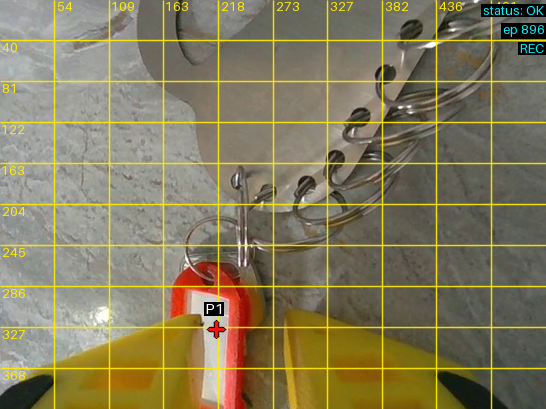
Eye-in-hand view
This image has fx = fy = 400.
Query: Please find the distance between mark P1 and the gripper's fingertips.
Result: ~1.2 cm
